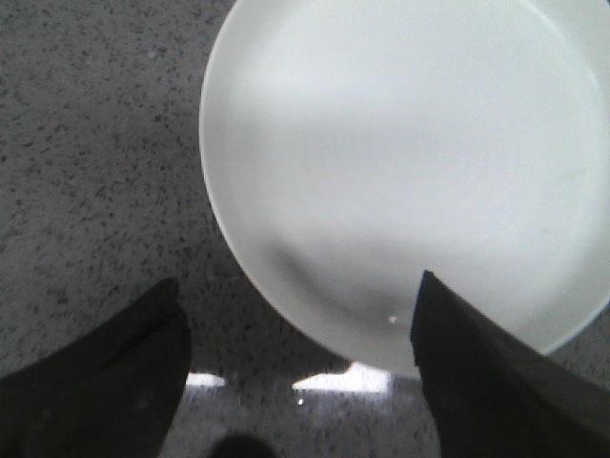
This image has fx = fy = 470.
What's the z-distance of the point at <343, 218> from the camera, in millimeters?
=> about 197 mm
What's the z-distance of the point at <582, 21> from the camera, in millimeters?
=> about 203 mm
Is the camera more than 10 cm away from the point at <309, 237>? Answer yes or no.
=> yes
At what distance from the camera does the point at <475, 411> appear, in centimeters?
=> about 8.5 cm
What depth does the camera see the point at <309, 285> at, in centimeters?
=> about 19.2 cm
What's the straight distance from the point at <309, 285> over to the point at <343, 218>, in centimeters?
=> about 3.1 cm
